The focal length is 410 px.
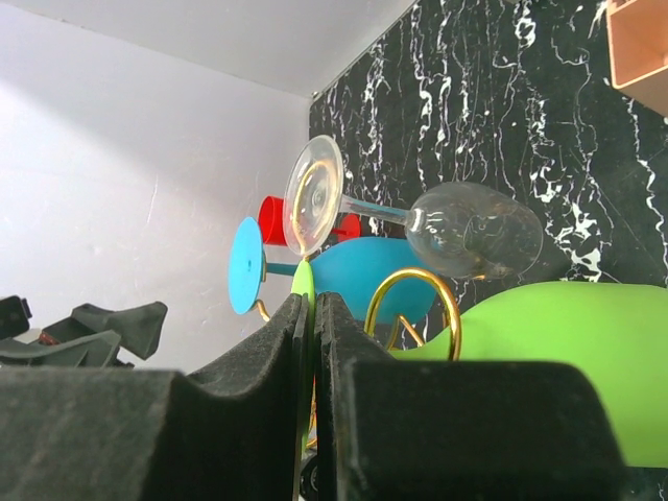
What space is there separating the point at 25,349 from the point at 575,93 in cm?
58.2

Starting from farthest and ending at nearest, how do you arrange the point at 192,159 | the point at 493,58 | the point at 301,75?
the point at 301,75
the point at 192,159
the point at 493,58

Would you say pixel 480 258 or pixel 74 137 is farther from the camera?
pixel 74 137

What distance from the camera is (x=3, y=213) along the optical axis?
68.0 centimetres

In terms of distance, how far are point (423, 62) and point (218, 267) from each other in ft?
1.794

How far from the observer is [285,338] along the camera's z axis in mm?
97

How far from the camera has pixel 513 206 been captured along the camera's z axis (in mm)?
287

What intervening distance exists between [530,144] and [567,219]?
0.326 feet

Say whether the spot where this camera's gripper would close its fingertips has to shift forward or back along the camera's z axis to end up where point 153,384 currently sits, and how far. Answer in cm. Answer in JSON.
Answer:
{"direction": "back", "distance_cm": 11.7}

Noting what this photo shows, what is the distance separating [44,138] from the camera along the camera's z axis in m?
0.723

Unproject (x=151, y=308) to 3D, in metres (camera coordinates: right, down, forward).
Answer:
(-0.196, 0.058, 0.437)

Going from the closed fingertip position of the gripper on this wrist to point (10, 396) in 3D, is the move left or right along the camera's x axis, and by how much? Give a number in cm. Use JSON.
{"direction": "left", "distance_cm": 1.7}

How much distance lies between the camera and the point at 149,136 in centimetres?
81.6

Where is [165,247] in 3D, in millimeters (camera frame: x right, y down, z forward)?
(-334, -13, 807)

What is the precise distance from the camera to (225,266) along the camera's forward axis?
0.863 m

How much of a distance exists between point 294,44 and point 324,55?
0.216 ft

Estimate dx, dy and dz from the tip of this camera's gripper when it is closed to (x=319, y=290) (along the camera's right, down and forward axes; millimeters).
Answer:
(-4, 12, 182)

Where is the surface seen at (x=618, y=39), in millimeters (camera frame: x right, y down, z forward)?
(215, -163, 308)

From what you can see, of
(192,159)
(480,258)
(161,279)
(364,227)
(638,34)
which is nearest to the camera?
(480,258)

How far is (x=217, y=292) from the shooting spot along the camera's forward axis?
84.8cm

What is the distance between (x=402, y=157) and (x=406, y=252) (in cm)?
33.2

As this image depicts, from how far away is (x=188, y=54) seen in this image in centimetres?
85.5

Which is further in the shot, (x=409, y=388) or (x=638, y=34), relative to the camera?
(x=638, y=34)

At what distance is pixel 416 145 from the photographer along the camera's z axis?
624mm

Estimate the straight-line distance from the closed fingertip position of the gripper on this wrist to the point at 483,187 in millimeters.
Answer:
183

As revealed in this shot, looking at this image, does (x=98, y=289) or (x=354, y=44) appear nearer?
(x=98, y=289)

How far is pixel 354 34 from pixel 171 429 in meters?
0.875
